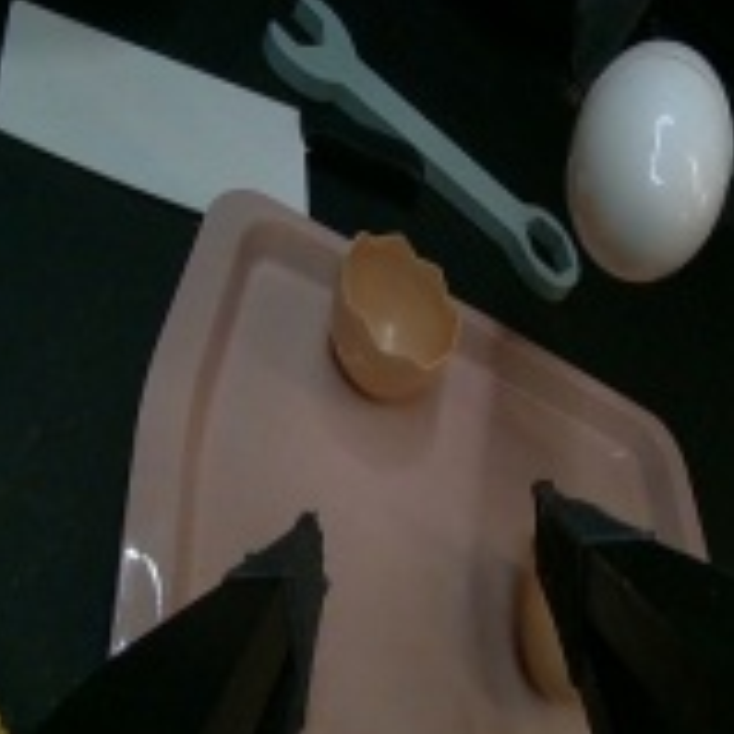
The grey wrench at (417, 145) or the white card at (154, 103), farther from camera?
[A] the white card
[B] the grey wrench
Answer: [B] the grey wrench
For my depth test, please say which of the spot at pixel (48, 625) and the spot at pixel (394, 196) is the farther object.
[A] the spot at pixel (48, 625)
[B] the spot at pixel (394, 196)
Answer: [B] the spot at pixel (394, 196)
Estimate the depth separation of the spot at pixel (288, 117) relative to the spot at pixel (57, 53).
[A] 3.1 inches
[B] 1.6 inches
Answer: [B] 1.6 inches
What's the z-distance of the spot at pixel (528, 436) from the camera?
[A] 25.7 inches
[B] 11.0 inches
[C] 16.8 inches
Answer: [B] 11.0 inches
Depth to the spot at pixel (334, 634), please.
[A] 13.2 inches
[B] 3.1 inches
[C] 8.2 inches
[D] 5.1 inches
Answer: [C] 8.2 inches
